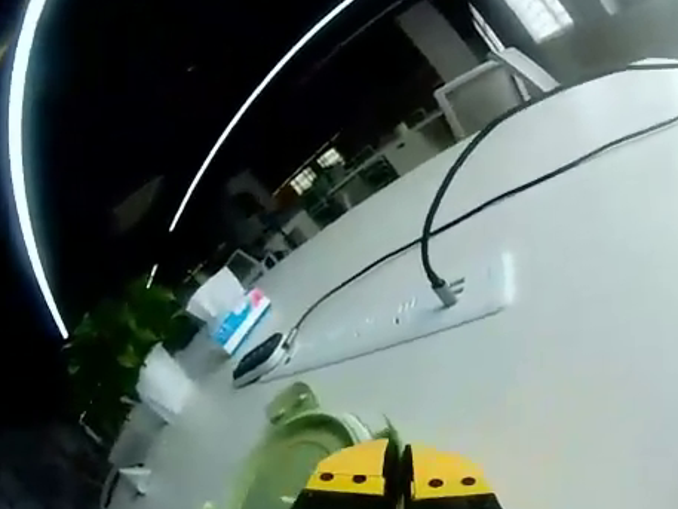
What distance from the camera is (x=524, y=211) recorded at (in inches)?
8.86

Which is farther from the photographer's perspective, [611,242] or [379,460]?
[611,242]

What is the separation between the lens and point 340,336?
0.923ft

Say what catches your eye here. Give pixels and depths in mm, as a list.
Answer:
- white power strip [402,319]: 227 mm
- pale green lid [260,484]: 156 mm

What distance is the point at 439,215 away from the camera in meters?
0.355

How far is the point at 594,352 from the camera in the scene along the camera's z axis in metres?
0.092

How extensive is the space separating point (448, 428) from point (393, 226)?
0.357 meters

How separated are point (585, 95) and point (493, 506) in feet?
2.001

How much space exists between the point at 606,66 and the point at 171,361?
254.2 cm

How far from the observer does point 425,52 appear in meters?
3.893

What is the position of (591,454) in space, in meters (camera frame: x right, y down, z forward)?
(0.080, 0.065, 0.062)

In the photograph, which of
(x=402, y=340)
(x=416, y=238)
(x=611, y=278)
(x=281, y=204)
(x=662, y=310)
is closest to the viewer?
(x=662, y=310)

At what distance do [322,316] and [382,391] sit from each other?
186 mm

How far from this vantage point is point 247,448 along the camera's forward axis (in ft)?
0.778

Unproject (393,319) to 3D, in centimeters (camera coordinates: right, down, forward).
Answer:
(4.2, 5.1, 23.8)

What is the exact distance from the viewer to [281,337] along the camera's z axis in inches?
13.71

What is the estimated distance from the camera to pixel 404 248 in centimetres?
34.2

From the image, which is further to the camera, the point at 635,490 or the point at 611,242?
the point at 611,242
